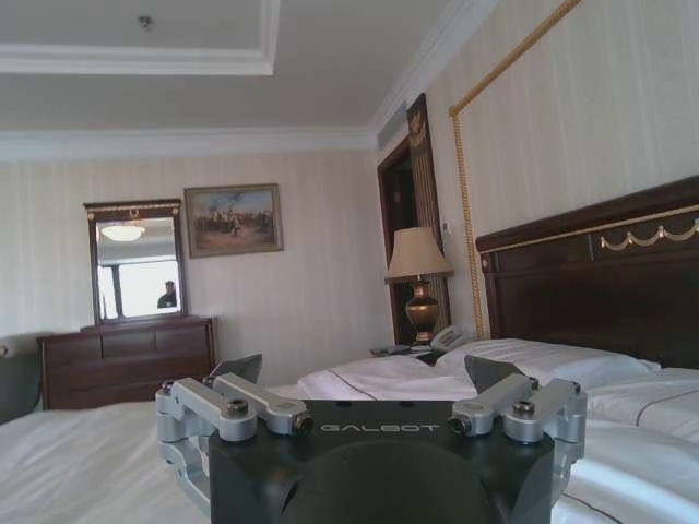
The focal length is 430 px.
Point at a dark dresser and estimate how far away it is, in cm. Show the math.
Pixel: (101, 365)
Endpoints: (43, 372), (213, 354)
Apparent span = √((213 - 43)² + (372 - 354)²) = 171 px
Actual span ≈ 112.7 cm
Depth = focal length × actual span / apparent span = 430 × 112.7 / 171 = 283.4 cm
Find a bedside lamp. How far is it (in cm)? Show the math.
Pixel: (416, 259)
Endpoints: (399, 230), (438, 316)
Apparent span = √((438 - 399)² + (316 - 230)²) = 94 px
Actual span ≈ 57.7 cm
Depth = focal length × actual span / apparent span = 430 × 57.7 / 94 = 263.9 cm
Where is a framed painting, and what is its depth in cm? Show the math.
Pixel: (232, 218)
Endpoints: (188, 223), (280, 215)
Apparent span = √((280 - 188)² + (223 - 215)²) = 92 px
Actual span ≈ 78.3 cm
Depth = focal length × actual span / apparent span = 430 × 78.3 / 92 = 366.0 cm
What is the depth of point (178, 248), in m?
3.55
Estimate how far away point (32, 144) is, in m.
3.39
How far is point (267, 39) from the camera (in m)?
2.62
